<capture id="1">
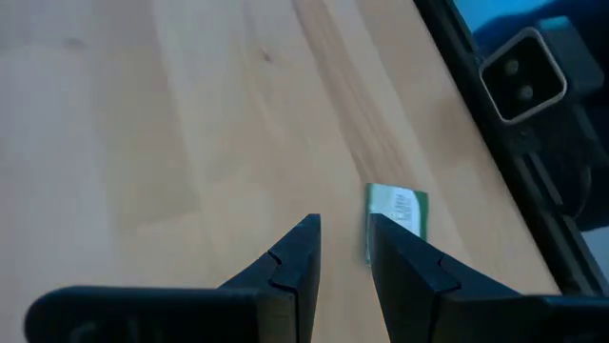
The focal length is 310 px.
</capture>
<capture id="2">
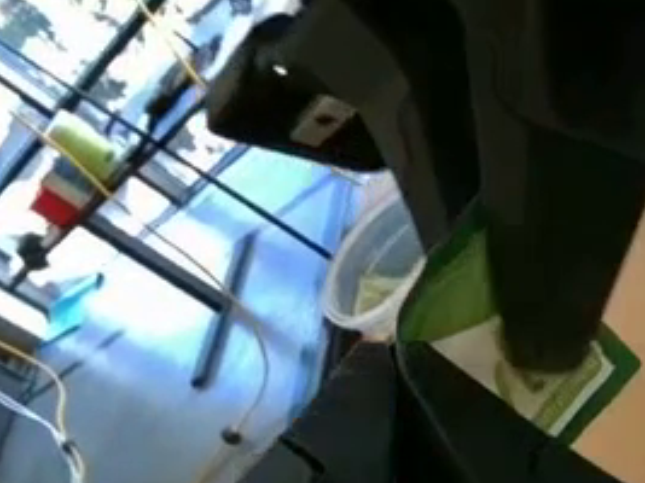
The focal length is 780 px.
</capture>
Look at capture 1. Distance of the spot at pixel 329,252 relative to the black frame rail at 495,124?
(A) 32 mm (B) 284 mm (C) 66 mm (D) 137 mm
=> (D)
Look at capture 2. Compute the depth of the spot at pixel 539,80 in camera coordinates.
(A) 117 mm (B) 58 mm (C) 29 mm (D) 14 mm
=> (A)
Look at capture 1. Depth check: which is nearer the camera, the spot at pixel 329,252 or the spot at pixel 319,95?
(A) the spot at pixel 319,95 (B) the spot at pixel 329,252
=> (B)
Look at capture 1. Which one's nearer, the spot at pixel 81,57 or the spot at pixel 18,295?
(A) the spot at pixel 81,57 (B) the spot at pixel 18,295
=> (B)
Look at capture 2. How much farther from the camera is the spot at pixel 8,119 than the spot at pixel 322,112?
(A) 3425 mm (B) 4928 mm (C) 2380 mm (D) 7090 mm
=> (A)
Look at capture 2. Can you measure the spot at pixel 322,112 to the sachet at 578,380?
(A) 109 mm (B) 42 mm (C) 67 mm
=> (A)
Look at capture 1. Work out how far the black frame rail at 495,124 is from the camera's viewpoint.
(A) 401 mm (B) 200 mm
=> (B)
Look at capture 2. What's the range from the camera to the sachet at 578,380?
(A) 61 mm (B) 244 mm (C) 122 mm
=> (C)
